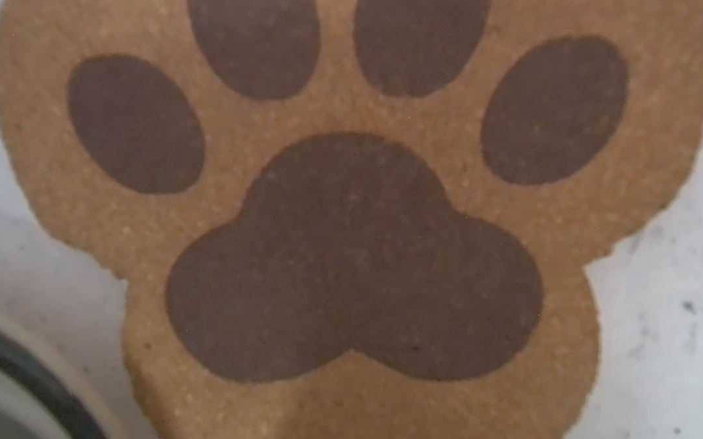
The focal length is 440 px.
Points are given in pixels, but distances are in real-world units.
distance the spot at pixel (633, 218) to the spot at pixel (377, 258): 2in
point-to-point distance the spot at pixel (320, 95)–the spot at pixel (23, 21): 2in
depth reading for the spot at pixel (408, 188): 3in
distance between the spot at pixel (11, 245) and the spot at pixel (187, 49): 2in
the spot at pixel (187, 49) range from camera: 3in
